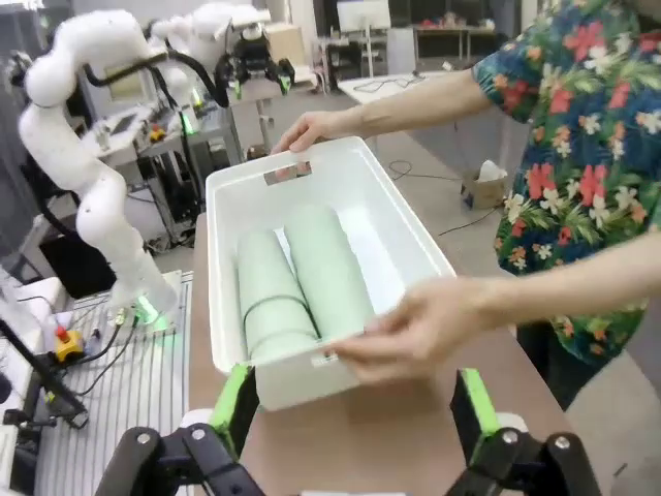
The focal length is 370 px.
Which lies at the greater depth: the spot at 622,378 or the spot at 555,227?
the spot at 622,378
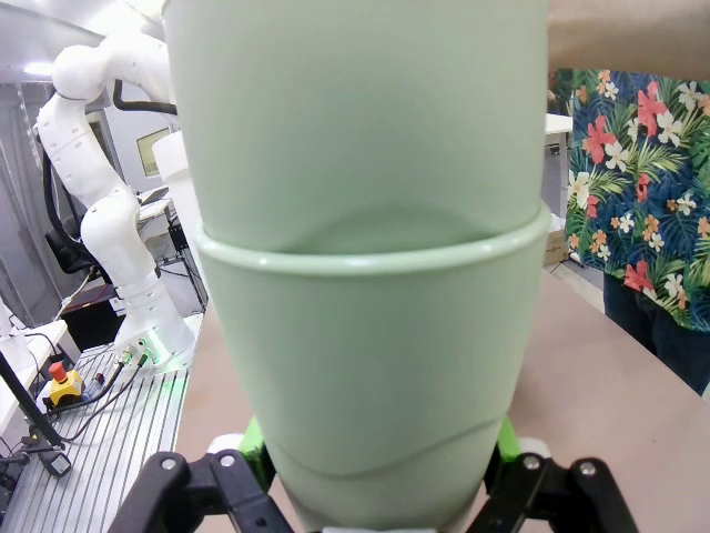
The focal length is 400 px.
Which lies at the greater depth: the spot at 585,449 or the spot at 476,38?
the spot at 585,449
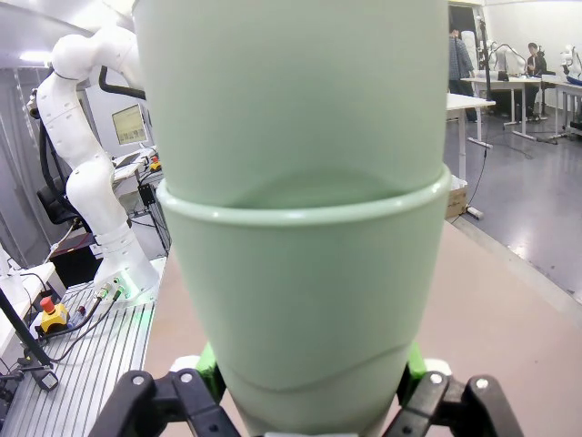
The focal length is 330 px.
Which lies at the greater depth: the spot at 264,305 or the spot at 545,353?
the spot at 545,353
